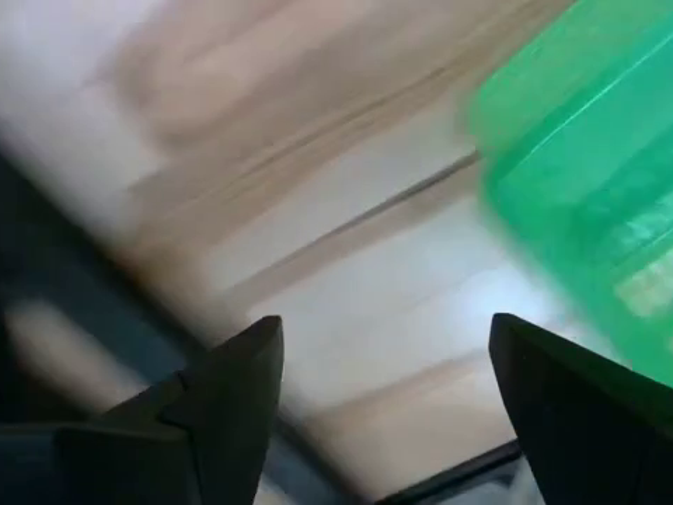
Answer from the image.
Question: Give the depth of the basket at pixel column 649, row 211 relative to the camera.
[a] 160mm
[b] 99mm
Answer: a

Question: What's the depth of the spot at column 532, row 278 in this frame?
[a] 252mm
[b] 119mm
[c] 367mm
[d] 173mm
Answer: d

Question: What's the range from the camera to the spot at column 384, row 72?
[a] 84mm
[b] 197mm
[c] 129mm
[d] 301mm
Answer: c

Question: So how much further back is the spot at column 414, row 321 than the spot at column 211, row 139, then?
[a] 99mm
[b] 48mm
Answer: b

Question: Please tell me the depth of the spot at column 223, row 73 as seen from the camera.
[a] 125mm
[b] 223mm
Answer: a

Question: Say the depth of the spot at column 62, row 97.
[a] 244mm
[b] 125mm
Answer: b

